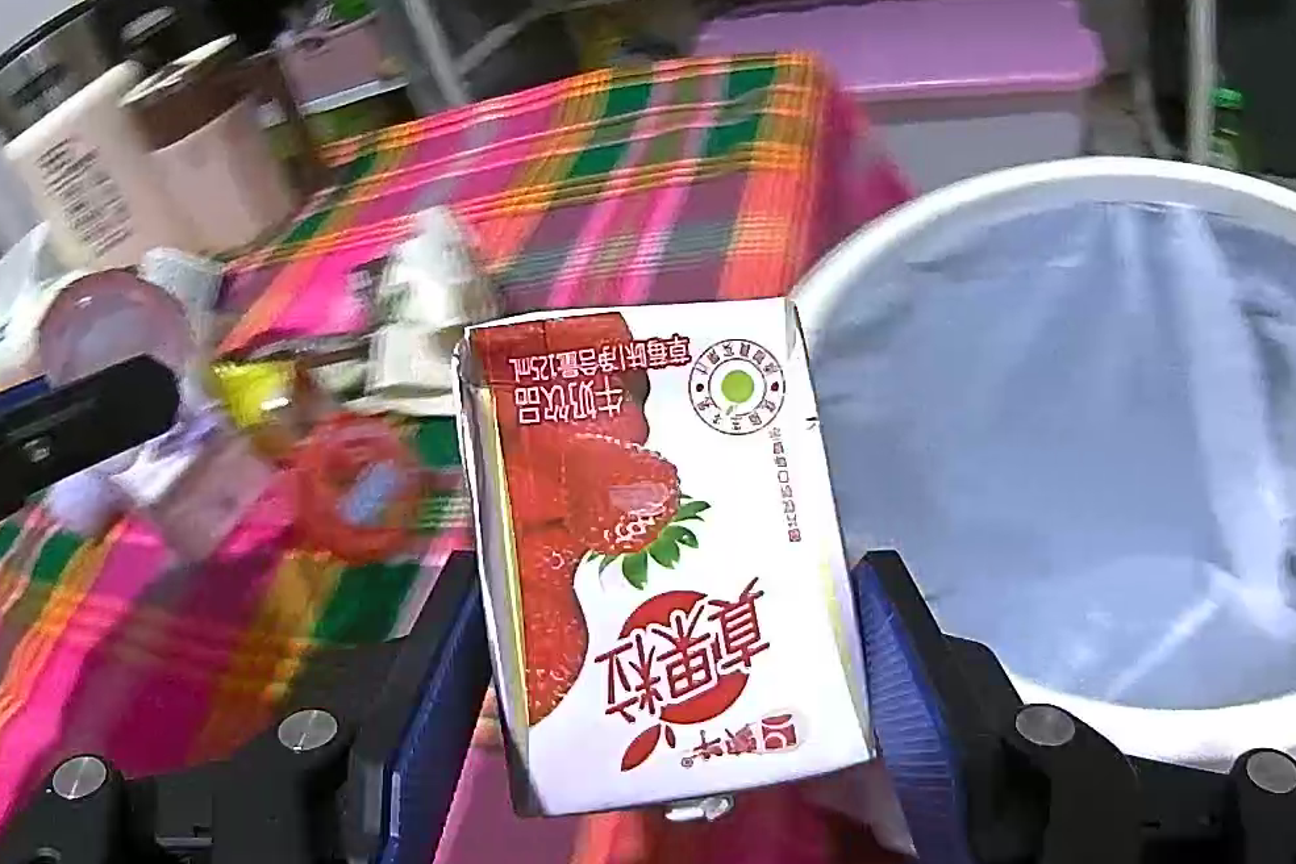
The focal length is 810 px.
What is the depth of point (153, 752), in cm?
20.4
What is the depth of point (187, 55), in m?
0.466
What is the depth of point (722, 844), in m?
0.164
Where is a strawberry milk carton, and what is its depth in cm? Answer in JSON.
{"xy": [667, 552], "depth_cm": 10.4}
